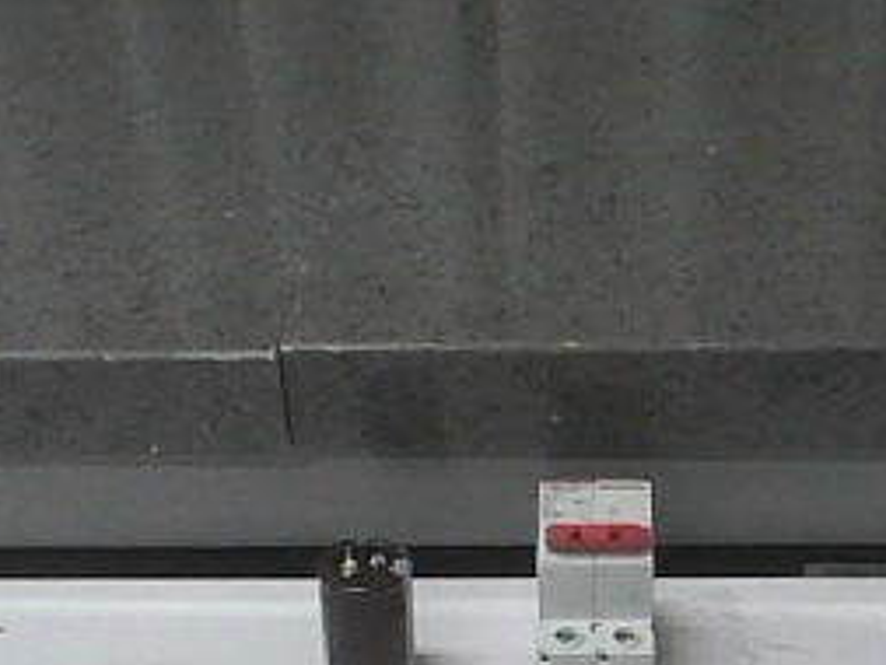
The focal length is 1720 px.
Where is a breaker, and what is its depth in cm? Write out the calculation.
Pixel: (597, 523)
Edges: (541, 617), (653, 617)
Size in pixels = 653 − 541 = 112 px
Real size ≈ 3.4 cm
Distance from the camera = focal length × real size / size in pixels = 1720 × 3.4 / 112 = 52.2 cm
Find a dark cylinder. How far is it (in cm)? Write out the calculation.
Pixel: (362, 568)
Edges: (325, 628), (412, 624)
Size in pixels = √((412 − 325)² + (628 − 624)²) = 87 px
Real size ≈ 2.8 cm
Distance from the camera = focal length × real size / size in pixels = 1720 × 2.8 / 87 = 55.4 cm
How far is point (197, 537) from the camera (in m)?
0.62
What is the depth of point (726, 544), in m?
0.61
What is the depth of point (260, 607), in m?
0.61
